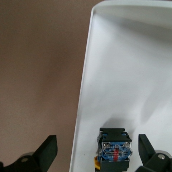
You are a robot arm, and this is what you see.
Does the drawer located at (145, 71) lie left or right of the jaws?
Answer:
Right.
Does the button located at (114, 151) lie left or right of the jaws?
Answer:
Right.
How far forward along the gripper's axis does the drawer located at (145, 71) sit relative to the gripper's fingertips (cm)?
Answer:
0.8 centimeters.
